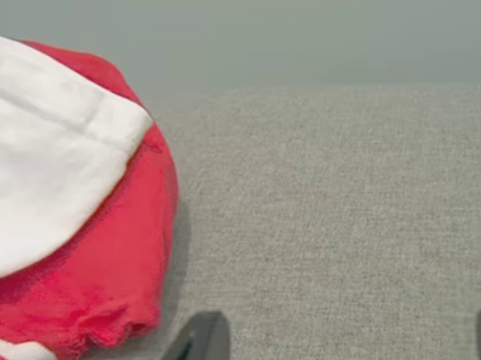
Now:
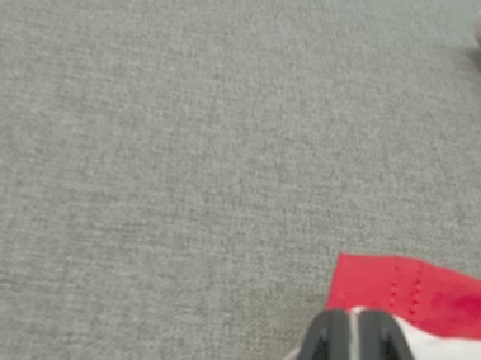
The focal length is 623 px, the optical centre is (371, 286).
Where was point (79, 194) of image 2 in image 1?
[456, 321]
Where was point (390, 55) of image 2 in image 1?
out of view
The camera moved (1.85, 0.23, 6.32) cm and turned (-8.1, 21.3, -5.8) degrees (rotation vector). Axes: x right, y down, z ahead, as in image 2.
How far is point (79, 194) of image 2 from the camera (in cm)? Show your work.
Same point in image 1: (456, 321)
Lens distortion: small
With the camera's turn undone = (456, 321) rotated by (8.1, -21.3, 5.8) degrees = (222, 228)
Disparity in x = 222 - 79 = 143 px
Pixels from centre = 222 - 371 = -149 px
Depth = (focal length * move right - pixels from centre * move ahead) / disparity = (623 * 1.85 - (-149) * 6.32) / 143 = (1152.55 - (-941.68)) / 143 = 2094.23 / 143 = 14.6 cm
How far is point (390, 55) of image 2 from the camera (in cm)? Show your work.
Same point in image 1: out of view, so can't triangulate
Estimated depth ≈ 23.7 cm
